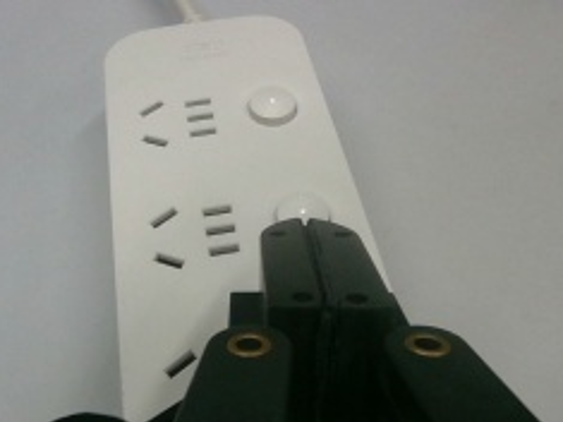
- What is the depth value of the round button at (274,101)?
A. 16cm
B. 11cm
C. 8cm
D. 23cm
- A
